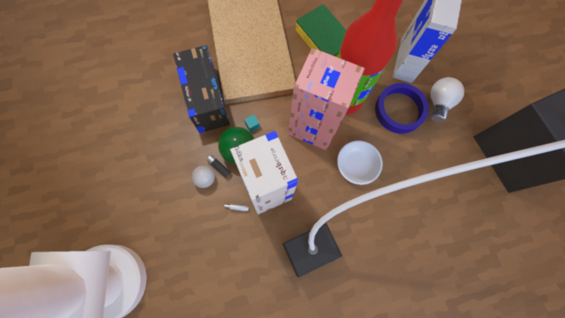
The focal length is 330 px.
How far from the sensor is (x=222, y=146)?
0.567m

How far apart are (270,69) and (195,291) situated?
42.6 centimetres

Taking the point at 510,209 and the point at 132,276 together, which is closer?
the point at 132,276

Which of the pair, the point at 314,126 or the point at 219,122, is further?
the point at 219,122

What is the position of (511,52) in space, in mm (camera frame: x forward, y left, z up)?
(697, -481, 224)

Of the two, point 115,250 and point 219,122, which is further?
point 219,122

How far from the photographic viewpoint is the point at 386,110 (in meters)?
0.654

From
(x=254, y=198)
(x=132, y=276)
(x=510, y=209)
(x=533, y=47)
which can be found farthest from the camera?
(x=533, y=47)

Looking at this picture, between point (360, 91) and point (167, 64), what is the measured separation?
0.387 m

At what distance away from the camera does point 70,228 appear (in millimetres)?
580

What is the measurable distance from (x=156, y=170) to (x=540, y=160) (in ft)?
2.114

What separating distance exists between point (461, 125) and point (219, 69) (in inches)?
19.15

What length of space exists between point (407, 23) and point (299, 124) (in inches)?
14.23

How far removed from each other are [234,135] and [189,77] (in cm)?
12.9

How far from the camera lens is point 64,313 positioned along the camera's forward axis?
0.376m

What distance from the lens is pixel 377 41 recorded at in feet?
1.457

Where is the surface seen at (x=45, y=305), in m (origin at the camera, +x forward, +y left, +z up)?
(0.330, 0.235, -0.145)

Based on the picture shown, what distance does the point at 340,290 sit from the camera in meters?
0.564

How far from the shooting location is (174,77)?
66.1 cm

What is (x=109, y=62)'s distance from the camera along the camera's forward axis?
26.25 inches

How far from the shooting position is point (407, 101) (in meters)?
0.660

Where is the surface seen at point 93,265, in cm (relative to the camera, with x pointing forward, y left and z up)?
(42.9, 24.5, -13.7)

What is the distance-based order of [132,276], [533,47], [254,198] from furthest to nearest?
[533,47], [132,276], [254,198]
